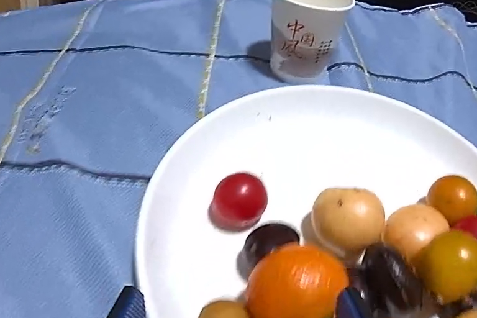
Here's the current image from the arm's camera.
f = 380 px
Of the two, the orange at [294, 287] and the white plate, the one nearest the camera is the orange.
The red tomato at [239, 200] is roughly 0.029 m across.
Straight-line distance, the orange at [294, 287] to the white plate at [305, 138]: 0.147 m.
